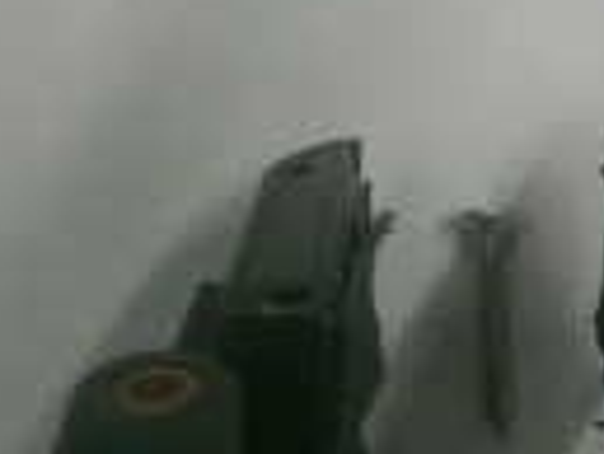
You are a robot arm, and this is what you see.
Query: From the camera's point of view, which is nearer: the spot at pixel (320, 287) or the spot at pixel (526, 53)?
Result: the spot at pixel (320, 287)
Query: What's the camera depth reading for the small screw at pixel (489, 315)? Use millimetres.
Result: about 112 mm
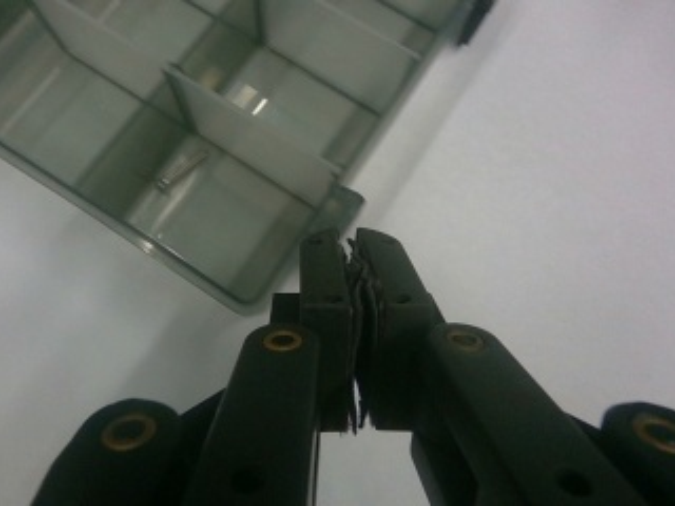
Query: From the camera's point of view, which is nearer: the spot at pixel (498, 119) or the spot at pixel (228, 283)?
Result: the spot at pixel (228, 283)
Query: What's the camera depth reading for the spot at pixel (321, 22)? Use millimetres.
Result: about 160 mm
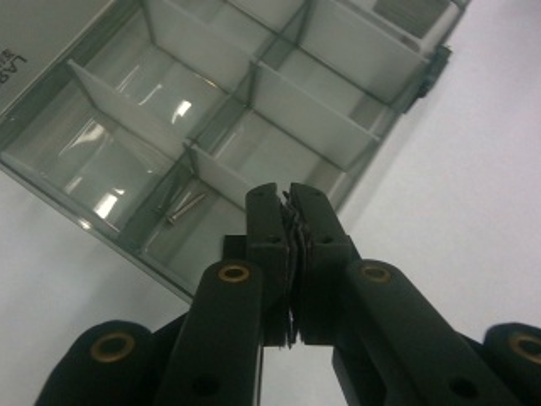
Query: From the camera's point of view, which is nearer: the box at pixel (305, 97) or the spot at pixel (115, 78)?
Result: the box at pixel (305, 97)
Query: What's the camera depth reading for the spot at pixel (411, 126)? Use millimetres.
Result: about 211 mm
